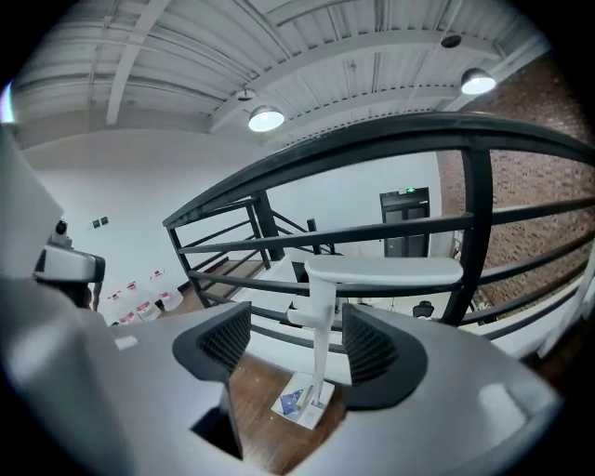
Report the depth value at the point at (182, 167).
1.91 m.

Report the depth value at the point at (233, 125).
2.83 m.

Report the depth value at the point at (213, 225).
2.47 m.

